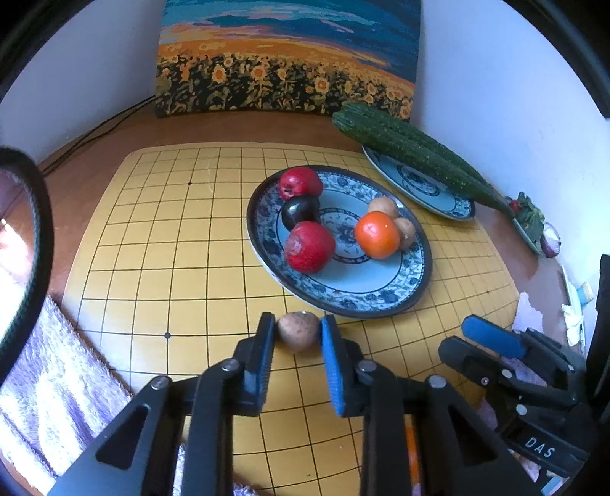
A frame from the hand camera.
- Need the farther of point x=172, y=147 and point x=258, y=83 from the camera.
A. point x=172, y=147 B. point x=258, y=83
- B
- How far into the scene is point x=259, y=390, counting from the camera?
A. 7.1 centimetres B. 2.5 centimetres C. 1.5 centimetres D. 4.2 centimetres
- A
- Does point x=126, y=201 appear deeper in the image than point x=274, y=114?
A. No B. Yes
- A
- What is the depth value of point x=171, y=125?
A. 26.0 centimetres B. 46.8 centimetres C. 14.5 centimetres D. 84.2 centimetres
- A
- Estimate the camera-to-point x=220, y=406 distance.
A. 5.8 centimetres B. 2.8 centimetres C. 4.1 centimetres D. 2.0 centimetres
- A
